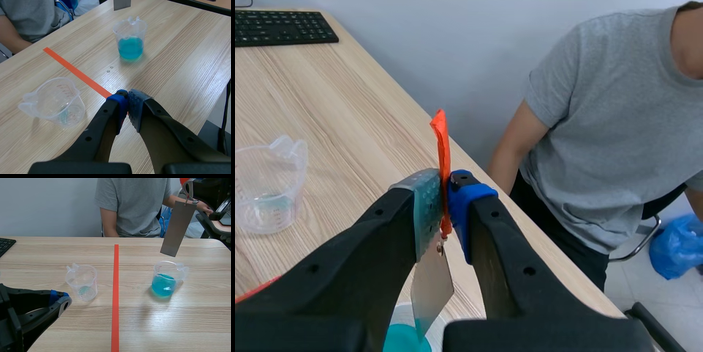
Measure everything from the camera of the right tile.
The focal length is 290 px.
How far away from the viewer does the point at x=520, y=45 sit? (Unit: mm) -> 862 mm
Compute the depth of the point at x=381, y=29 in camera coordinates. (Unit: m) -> 0.81 m
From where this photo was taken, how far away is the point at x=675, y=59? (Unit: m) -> 0.53 m
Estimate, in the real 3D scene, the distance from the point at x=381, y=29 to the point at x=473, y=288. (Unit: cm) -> 75 cm
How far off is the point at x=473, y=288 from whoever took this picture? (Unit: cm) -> 42 cm
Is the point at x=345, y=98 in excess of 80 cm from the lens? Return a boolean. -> false
